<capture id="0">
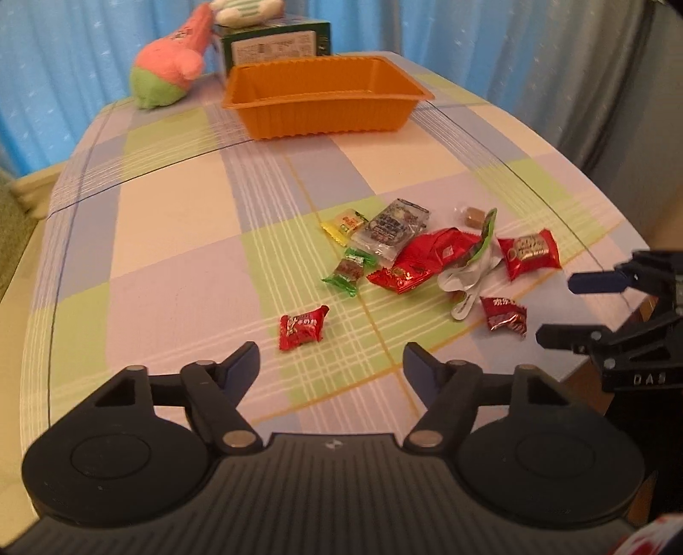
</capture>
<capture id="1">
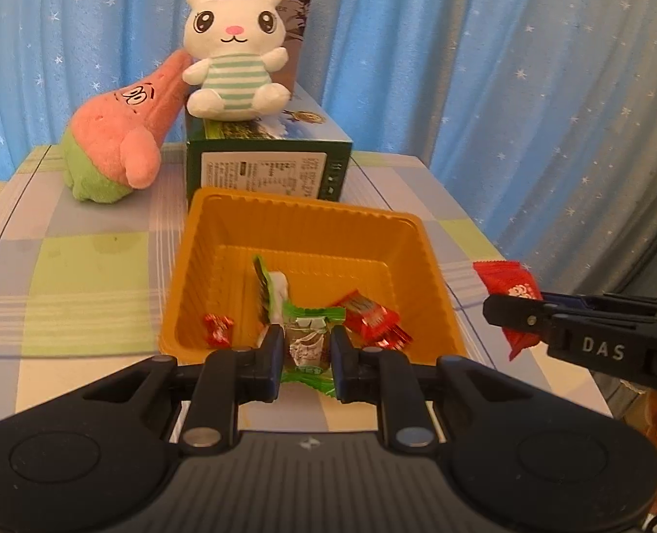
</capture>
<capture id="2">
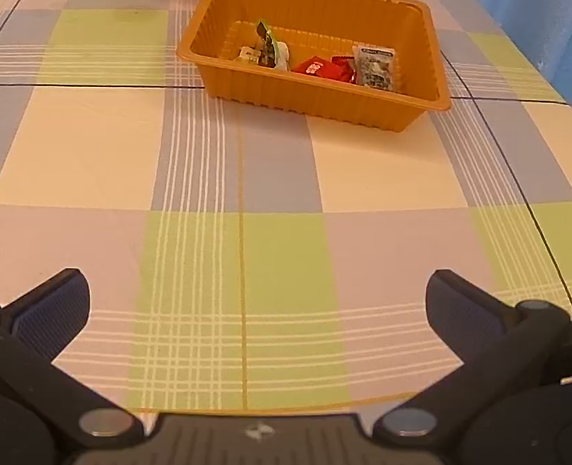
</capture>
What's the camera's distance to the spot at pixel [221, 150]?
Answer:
It's roughly 483 mm from the lens.
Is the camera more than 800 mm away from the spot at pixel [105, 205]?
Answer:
No.
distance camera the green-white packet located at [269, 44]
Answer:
It's about 549 mm away.
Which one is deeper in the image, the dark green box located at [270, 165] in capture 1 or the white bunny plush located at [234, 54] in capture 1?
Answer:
The more distant is the dark green box.
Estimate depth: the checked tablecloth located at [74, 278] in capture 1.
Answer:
Somewhere near 337 mm.
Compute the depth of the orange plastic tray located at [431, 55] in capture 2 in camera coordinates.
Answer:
The camera is 528 mm from the orange plastic tray located at [431, 55] in capture 2.
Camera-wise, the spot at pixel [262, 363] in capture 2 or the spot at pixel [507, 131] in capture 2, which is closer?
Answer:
That's the spot at pixel [262, 363] in capture 2.
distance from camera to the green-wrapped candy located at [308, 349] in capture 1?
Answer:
That's 144 mm.
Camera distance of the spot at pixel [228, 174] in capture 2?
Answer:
I'd say 464 mm.
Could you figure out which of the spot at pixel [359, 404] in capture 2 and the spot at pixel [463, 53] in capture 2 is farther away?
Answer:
The spot at pixel [463, 53] in capture 2.
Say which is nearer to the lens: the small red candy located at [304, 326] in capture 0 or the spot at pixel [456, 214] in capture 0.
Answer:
It's the small red candy located at [304, 326] in capture 0.
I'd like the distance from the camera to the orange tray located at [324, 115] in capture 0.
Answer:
The depth is 366 mm.
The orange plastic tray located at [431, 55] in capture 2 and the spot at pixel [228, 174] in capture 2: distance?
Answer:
Estimated: 260 mm.
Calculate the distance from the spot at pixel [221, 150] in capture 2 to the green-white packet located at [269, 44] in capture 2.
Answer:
Just about 152 mm.
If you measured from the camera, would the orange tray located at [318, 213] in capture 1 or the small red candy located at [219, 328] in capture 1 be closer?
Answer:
The small red candy, it seems.
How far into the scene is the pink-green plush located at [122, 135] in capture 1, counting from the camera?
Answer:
Roughly 383 mm.
